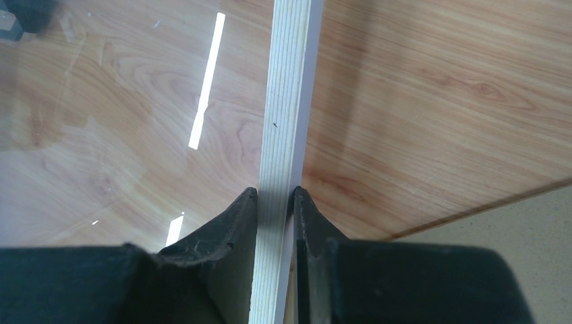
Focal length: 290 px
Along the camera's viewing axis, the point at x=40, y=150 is 259 mm out.
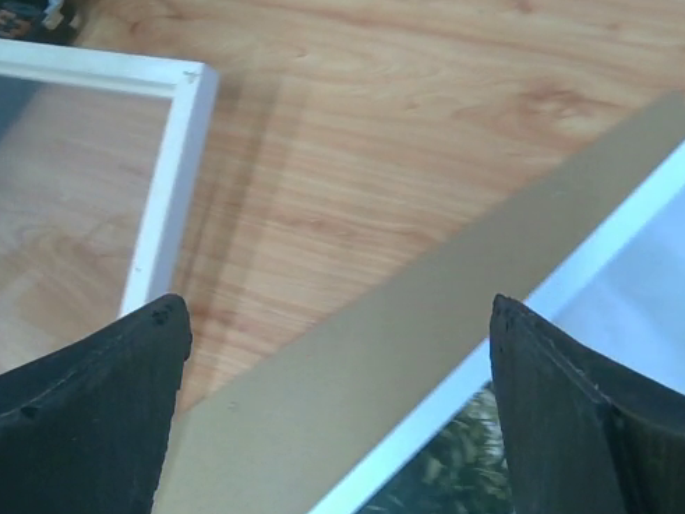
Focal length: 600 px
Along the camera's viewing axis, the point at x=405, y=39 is 391 mm out.
